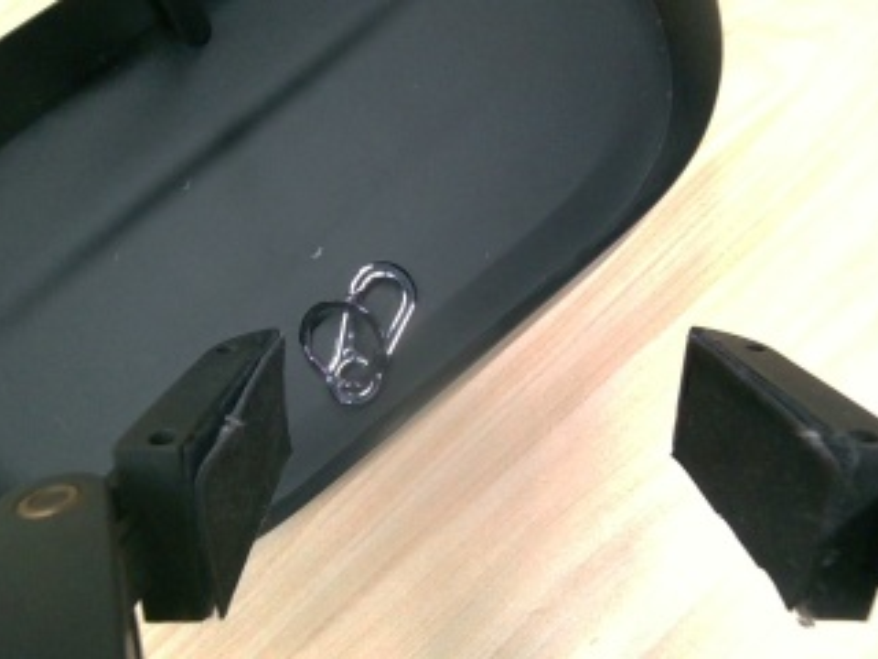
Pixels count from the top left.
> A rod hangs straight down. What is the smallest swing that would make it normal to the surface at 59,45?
Roughly 88°
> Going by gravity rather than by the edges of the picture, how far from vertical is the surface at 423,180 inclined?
Roughly 90°
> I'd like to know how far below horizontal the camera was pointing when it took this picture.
Roughly 80°
